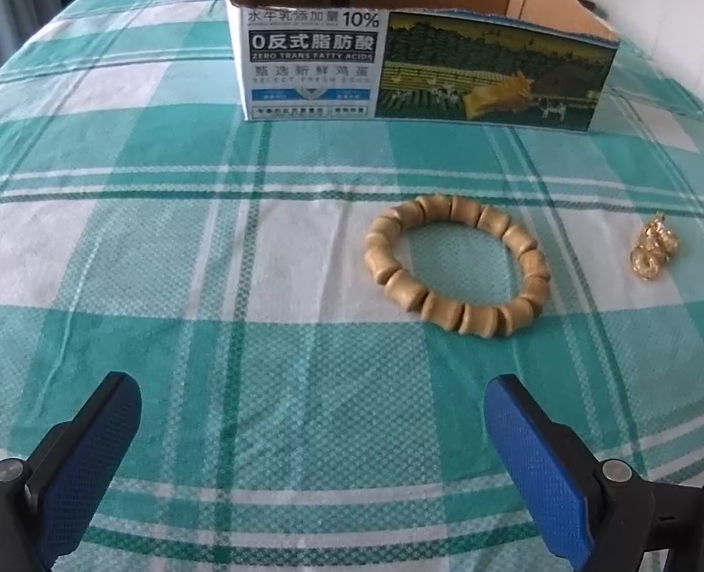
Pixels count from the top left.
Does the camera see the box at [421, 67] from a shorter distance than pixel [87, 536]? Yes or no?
No
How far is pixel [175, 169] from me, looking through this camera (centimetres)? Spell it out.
Twenty-three centimetres
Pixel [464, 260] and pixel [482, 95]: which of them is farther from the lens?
Pixel [482, 95]
